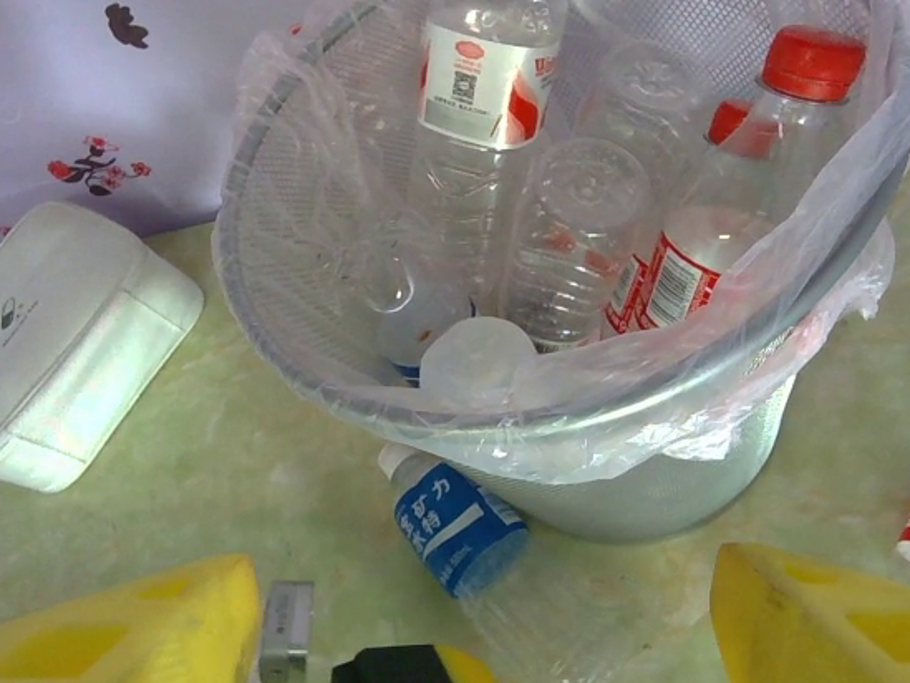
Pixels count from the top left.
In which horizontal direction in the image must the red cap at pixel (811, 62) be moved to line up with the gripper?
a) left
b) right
a
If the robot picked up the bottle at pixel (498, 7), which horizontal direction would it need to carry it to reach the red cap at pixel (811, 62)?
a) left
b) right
b
